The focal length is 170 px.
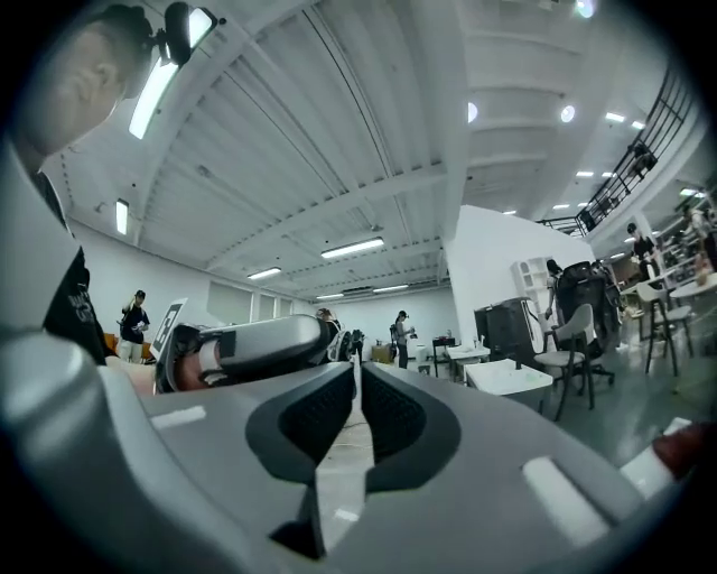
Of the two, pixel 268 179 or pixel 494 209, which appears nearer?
pixel 268 179

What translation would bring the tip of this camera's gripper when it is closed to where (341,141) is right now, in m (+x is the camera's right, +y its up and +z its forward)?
(-0.156, 1.399, 1.294)

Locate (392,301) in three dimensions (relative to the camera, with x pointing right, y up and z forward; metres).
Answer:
(1.101, -0.731, 5.197)

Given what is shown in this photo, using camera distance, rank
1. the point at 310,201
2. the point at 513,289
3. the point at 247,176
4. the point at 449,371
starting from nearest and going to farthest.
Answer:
the point at 247,176 < the point at 310,201 < the point at 513,289 < the point at 449,371

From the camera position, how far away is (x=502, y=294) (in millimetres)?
2663

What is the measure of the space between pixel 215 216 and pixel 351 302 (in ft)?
14.196

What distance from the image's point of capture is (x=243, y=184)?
1684 millimetres

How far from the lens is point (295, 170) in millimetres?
1658

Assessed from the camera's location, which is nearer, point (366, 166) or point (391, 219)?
point (366, 166)

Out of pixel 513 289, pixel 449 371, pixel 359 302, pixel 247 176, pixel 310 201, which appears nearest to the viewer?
pixel 247 176

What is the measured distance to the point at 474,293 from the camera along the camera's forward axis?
2.718 meters

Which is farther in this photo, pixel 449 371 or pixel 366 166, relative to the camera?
pixel 449 371

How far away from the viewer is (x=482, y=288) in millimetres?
2748

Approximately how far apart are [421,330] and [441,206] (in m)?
3.828

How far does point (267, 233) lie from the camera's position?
2.529 meters

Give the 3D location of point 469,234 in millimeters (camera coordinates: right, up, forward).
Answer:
(2392, 913, 3148)

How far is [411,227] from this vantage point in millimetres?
2839

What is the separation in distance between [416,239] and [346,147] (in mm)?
2266

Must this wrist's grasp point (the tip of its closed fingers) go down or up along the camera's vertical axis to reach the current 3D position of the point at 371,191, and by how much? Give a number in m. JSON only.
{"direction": "up", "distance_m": 1.091}

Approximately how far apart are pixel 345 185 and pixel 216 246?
2893 mm

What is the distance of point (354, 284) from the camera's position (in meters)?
5.071

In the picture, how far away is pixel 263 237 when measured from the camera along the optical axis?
256.1cm

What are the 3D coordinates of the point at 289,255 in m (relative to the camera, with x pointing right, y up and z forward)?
(-1.464, 0.488, 3.463)

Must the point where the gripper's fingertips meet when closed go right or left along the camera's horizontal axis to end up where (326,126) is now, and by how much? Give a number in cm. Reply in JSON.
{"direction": "left", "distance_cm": 27.9}

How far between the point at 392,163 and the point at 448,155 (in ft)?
2.010

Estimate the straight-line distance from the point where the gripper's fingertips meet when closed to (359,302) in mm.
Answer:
5381

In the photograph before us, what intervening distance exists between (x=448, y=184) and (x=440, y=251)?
6.936 ft
